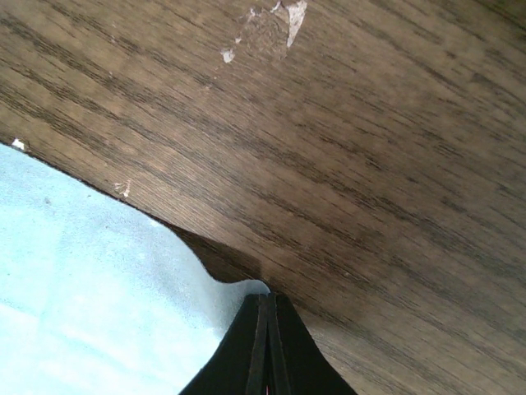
[request] Do I correct left or right to get aligned with the pale blue cloth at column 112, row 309?
[reply] Left
[request] What is the projected distance from the fingertips to the pale blue cloth along the approach direction? I need it in m.
[reply] Roughly 0.005 m
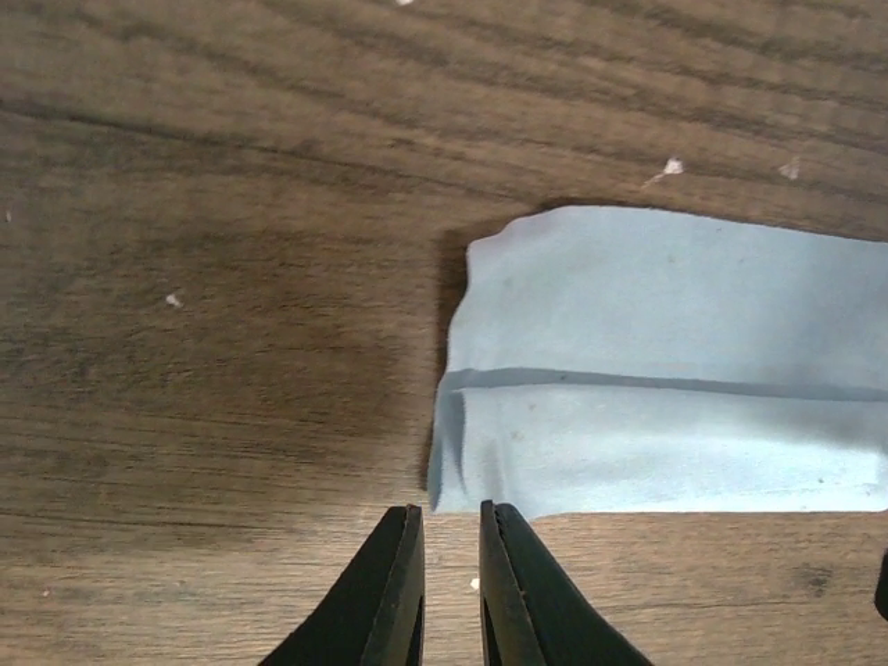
[request] Do I correct left or right to get aligned with the cloth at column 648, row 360?
[reply] Right
[request] What is the projected distance from the fingertips to the cloth along the approach direction? I need it in m.
[reply] Roughly 0.045 m
